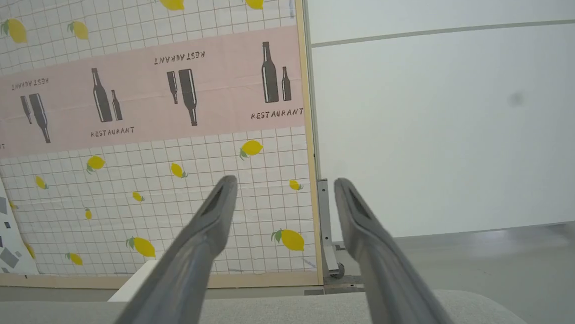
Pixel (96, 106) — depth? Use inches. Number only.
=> 32
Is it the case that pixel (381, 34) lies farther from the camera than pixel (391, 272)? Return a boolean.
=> true
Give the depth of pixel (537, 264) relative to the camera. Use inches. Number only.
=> 37
